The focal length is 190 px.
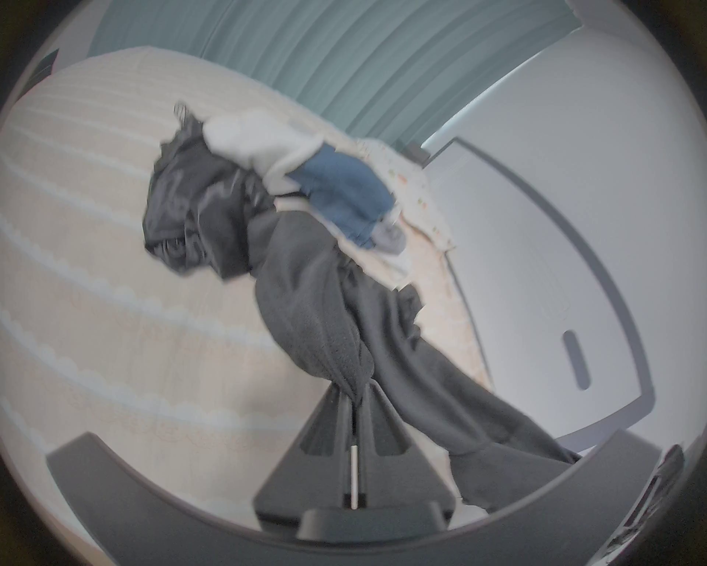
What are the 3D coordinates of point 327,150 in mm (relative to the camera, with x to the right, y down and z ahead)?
(-37, -197, 248)

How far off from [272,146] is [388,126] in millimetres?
1417

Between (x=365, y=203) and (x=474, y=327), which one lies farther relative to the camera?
(x=474, y=327)

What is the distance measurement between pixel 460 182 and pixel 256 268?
968mm

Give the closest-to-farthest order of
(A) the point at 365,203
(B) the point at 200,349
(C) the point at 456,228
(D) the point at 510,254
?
(B) the point at 200,349 → (A) the point at 365,203 → (D) the point at 510,254 → (C) the point at 456,228

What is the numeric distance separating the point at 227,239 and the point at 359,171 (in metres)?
0.221

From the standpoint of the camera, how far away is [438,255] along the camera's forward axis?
696 mm

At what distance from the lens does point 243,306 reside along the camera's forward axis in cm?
17.8

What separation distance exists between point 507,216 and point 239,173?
781 millimetres

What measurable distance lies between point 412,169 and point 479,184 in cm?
35.4

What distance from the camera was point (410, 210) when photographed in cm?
60.0

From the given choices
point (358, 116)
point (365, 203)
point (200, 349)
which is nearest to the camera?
point (200, 349)

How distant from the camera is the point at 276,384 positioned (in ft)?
0.529

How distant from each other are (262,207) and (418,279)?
1.306 feet

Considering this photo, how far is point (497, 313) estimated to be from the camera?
48.8 cm

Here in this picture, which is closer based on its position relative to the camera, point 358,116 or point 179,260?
point 179,260

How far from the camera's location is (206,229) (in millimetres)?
144

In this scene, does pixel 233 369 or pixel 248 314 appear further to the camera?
pixel 248 314

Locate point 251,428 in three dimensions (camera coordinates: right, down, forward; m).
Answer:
(-0.087, 0.125, 0.126)

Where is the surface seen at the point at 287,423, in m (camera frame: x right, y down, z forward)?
(-0.061, 0.131, 0.147)

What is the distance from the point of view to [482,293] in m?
0.550

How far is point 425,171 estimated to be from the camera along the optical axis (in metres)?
1.015

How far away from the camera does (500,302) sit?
49.0cm
